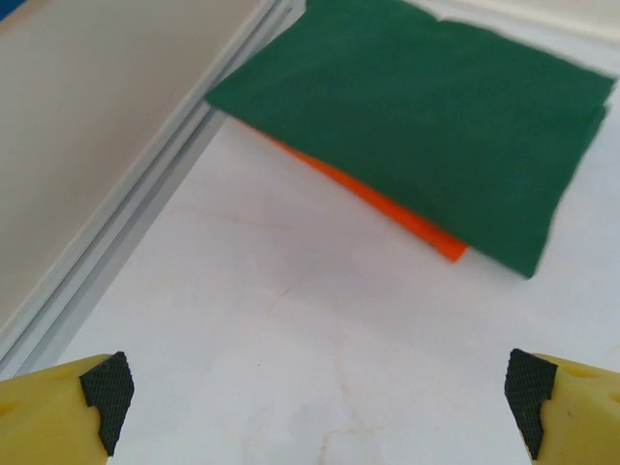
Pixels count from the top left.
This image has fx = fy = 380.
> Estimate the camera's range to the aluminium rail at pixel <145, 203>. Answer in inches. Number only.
12.7
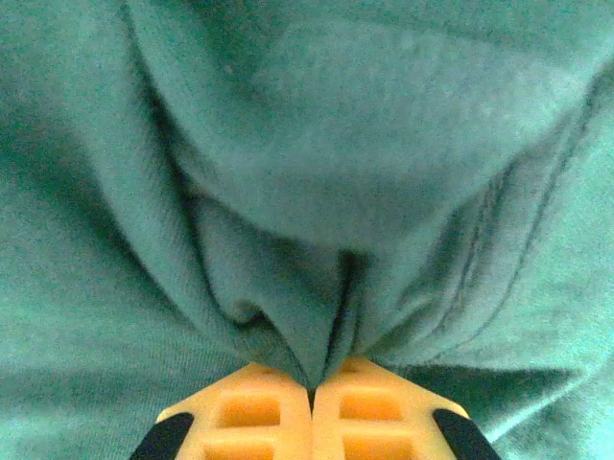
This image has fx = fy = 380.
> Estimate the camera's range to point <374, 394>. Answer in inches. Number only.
2.8
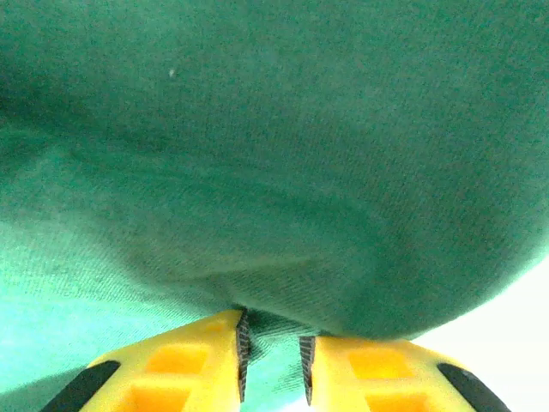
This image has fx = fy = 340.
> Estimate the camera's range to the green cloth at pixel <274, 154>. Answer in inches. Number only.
2.6
